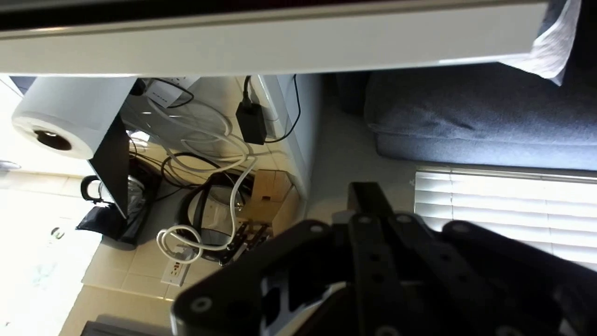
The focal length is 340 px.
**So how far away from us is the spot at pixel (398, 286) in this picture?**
approximately 8.6 centimeters

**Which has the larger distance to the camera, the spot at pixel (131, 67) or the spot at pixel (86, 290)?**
the spot at pixel (86, 290)

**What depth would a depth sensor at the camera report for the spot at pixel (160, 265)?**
approximately 103.8 centimeters

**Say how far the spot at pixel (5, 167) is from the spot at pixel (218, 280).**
approximately 167.8 centimeters

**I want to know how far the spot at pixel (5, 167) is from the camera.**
approximately 133.6 centimeters

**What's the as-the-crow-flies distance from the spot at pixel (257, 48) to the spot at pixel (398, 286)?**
approximately 13.2 centimeters

